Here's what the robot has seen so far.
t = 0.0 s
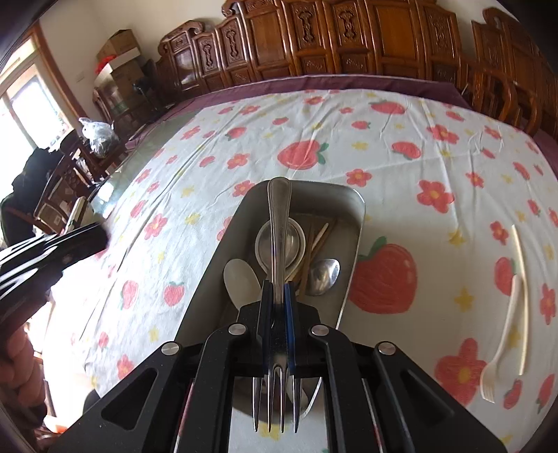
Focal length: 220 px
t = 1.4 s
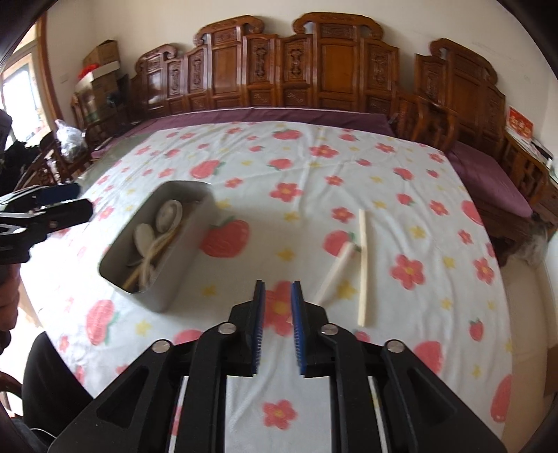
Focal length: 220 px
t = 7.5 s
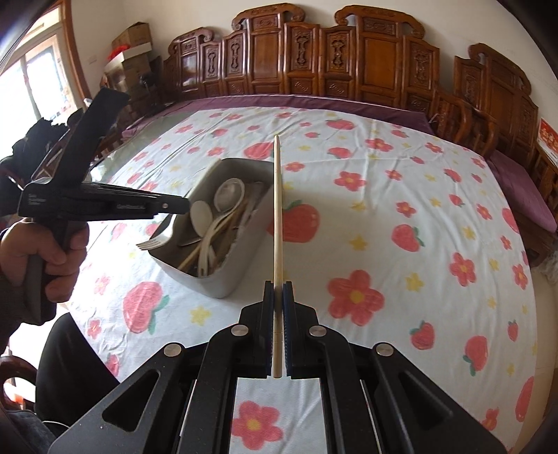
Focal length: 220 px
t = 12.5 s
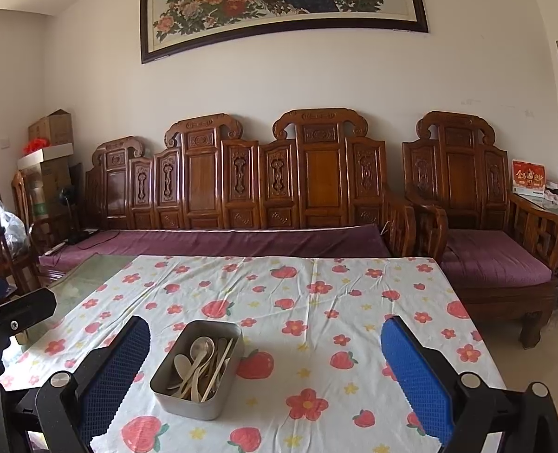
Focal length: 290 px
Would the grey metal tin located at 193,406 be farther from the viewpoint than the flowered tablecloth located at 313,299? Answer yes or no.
No
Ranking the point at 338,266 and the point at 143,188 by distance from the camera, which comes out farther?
The point at 143,188
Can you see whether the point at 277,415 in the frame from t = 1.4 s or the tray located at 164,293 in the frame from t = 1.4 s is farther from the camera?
The tray located at 164,293 in the frame from t = 1.4 s
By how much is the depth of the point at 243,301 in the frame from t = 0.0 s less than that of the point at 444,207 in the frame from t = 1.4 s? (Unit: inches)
5.4in
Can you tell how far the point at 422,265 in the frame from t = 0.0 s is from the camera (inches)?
7.2in
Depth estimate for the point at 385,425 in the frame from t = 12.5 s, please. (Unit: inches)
13.5in
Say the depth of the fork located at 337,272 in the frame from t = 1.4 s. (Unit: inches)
10.5in
